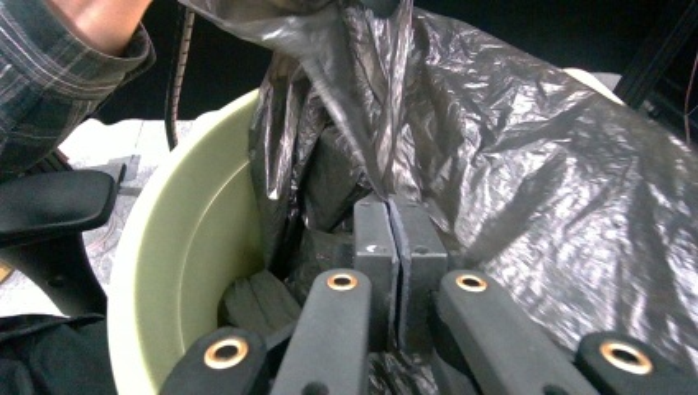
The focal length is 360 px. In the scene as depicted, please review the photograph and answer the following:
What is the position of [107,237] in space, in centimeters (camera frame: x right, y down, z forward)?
(-77.6, 13.1, 114.6)

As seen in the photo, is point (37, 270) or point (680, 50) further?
point (680, 50)

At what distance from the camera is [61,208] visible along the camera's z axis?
392 millimetres

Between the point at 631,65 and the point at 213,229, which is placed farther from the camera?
the point at 631,65

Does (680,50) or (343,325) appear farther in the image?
(680,50)

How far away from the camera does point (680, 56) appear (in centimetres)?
124.9

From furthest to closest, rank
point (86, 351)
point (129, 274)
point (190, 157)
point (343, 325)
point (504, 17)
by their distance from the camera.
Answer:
point (504, 17) → point (86, 351) → point (190, 157) → point (129, 274) → point (343, 325)

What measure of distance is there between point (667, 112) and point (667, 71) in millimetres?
152

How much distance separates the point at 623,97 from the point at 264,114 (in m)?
1.672

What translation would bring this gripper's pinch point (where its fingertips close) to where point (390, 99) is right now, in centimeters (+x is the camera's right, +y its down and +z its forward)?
(0.8, -4.5, 2.9)

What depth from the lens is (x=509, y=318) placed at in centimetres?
6.3

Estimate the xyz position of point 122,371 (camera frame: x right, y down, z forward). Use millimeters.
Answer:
(-62, 48, 97)

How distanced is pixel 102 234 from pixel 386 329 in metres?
1.343

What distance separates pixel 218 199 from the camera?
18.1 cm

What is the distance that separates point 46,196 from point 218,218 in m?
0.349

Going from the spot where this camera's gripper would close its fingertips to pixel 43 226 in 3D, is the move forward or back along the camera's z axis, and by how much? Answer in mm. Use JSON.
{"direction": "forward", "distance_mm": 264}

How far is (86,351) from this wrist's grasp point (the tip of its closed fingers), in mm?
416

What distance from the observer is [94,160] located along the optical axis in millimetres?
1367

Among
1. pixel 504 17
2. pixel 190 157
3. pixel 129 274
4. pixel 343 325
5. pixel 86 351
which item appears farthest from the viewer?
pixel 504 17

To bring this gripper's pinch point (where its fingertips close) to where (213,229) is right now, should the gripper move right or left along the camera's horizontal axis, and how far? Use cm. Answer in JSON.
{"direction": "left", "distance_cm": 7.7}

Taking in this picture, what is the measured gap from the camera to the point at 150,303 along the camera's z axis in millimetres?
121

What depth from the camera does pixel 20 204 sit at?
15.40 inches

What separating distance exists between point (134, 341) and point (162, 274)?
3.7 cm

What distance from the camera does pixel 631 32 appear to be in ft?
4.205

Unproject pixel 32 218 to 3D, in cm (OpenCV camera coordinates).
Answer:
(-34.0, 2.2, 38.1)

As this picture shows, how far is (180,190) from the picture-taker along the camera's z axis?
153 millimetres
